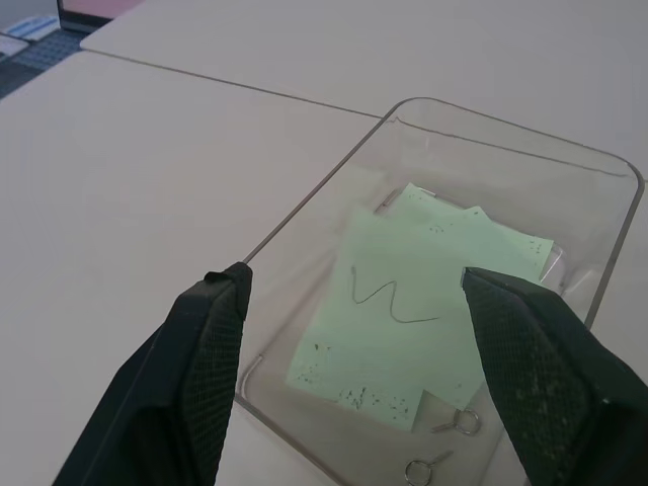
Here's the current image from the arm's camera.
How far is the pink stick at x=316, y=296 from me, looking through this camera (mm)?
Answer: pink stick not visible
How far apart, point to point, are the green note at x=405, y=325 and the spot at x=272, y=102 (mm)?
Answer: 200
